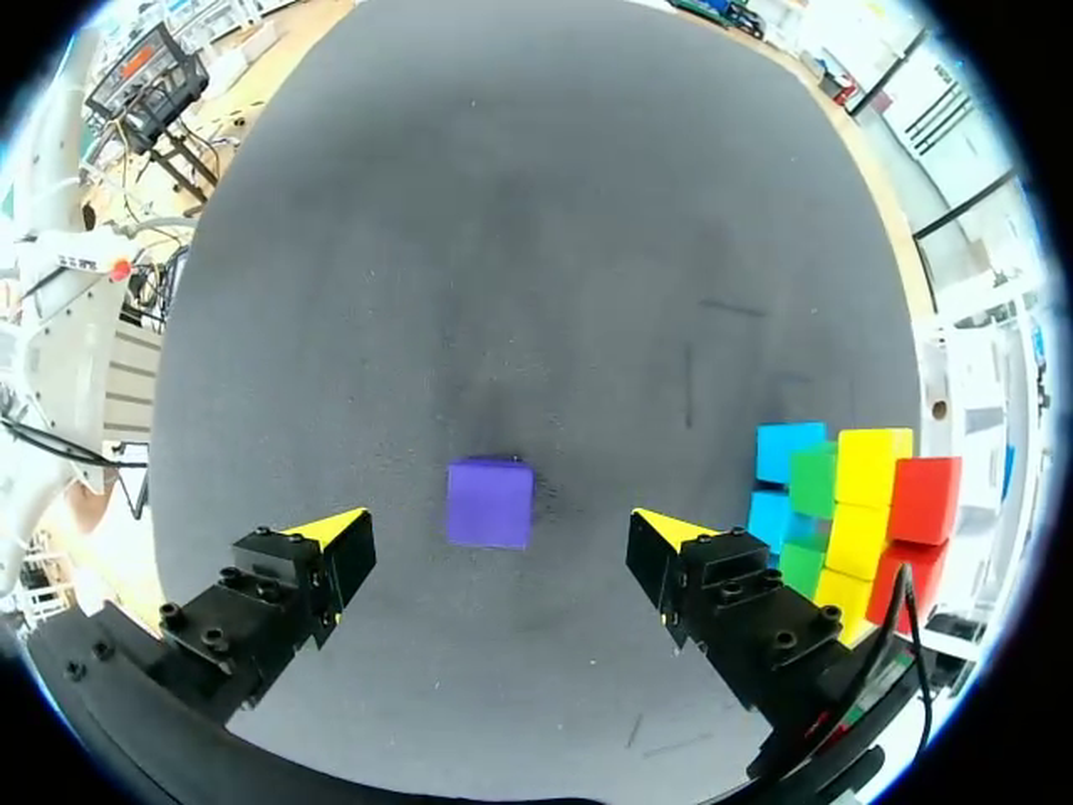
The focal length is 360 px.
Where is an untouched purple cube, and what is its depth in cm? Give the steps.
Location: (490, 505)
Opposite edges: (446, 503), (532, 503)
Size in pixels = 532 - 446 = 86 px
True size: about 3.0 cm
Depth = focal length * true size / size in pixels = 360 * 3.0 / 86 = 12.6 cm
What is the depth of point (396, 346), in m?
0.16
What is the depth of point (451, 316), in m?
0.16
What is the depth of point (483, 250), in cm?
16.5
